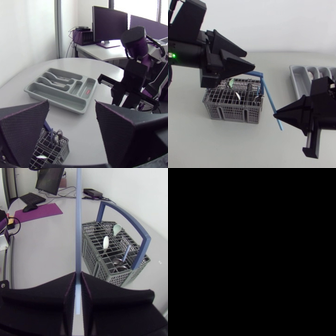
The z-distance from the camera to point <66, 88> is sixty centimetres.
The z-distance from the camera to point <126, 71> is nineteen centimetres.
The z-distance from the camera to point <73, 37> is one hundred forty-four centimetres.
